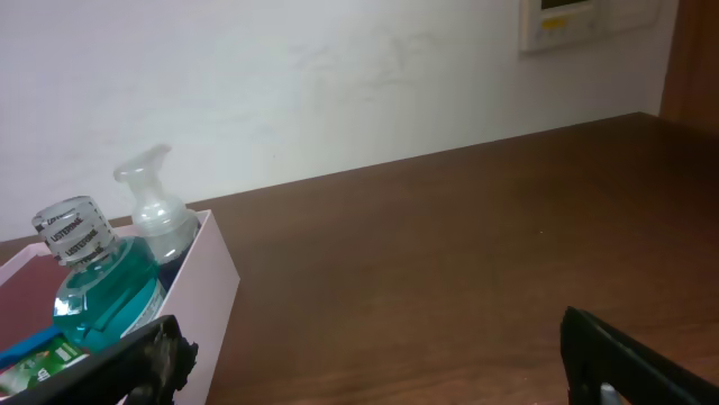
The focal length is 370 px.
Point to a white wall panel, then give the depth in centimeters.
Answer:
(584,24), 55.1 centimeters

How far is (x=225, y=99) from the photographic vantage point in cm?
55.9

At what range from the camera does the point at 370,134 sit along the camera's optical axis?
0.609 meters

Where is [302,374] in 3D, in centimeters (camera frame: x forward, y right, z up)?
(29.0, -4.3, -13.8)

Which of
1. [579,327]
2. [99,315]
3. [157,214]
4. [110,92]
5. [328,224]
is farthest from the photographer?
[110,92]

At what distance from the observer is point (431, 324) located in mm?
311

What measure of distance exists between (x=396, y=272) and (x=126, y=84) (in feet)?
1.576

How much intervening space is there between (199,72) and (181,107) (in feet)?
0.204

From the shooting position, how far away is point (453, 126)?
0.618 metres

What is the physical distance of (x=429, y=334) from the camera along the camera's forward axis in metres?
0.302

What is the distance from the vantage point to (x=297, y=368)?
0.295 metres

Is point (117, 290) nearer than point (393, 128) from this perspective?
Yes

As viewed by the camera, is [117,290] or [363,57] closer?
[117,290]

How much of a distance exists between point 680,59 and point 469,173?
39.4 cm

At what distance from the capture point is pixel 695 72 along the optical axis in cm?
55.6

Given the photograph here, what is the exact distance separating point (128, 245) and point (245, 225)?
0.223m

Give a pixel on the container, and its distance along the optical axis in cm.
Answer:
[208,282], 33.5 cm

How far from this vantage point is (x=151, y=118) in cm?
56.0

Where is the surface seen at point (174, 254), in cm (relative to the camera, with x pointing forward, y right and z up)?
(30.8, -15.4, -4.5)
